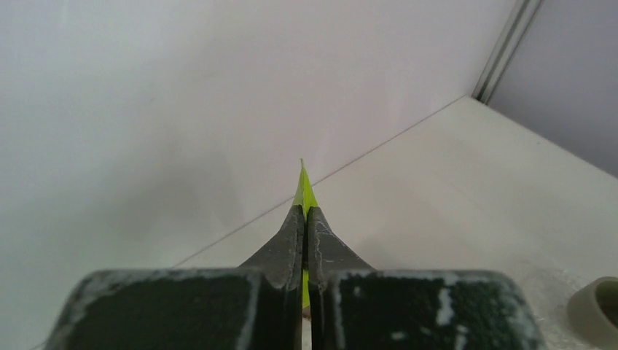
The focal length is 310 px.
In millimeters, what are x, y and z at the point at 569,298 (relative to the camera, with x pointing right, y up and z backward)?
(302, -143, -362)

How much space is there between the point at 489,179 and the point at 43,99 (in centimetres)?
52.7

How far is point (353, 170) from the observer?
48.2cm

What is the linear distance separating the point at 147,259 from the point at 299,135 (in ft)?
0.713

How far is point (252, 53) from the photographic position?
26.2cm

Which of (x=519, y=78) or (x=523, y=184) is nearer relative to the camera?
(x=523, y=184)

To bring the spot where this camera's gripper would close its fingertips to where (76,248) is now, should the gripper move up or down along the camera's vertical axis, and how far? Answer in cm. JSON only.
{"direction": "down", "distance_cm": 4.6}

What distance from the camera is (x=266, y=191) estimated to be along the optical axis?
1.304 ft

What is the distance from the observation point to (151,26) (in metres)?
0.202

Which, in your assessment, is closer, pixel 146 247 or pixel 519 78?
pixel 146 247

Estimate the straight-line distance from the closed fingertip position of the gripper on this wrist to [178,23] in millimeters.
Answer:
162

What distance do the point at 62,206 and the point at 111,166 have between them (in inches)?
1.85

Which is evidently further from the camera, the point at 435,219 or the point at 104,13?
the point at 435,219

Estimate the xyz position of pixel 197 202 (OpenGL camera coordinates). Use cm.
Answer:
(-12.0, -2.8, -33.1)

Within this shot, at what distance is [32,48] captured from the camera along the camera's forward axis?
0.172 metres

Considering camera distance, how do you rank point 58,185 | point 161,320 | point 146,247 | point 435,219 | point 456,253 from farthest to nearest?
point 435,219
point 456,253
point 146,247
point 58,185
point 161,320

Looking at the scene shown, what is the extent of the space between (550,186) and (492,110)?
0.603ft

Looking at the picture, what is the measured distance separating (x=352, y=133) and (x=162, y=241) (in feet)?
0.902

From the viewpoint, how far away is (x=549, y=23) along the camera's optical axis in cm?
50.5

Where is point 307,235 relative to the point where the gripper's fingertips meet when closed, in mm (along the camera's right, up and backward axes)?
(0, -2, 43)

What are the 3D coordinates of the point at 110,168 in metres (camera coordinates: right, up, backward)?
(-0.158, 0.006, -0.245)

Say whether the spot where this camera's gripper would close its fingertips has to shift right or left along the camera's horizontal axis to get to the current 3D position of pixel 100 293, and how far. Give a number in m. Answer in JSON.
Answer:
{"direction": "left", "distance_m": 0.021}

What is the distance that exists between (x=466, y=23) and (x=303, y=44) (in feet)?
0.981

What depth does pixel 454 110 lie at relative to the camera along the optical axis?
58.4cm

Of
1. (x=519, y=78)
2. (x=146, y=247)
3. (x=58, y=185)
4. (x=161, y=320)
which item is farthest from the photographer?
(x=519, y=78)

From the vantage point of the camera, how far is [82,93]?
0.201 meters

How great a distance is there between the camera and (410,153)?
51.0 centimetres
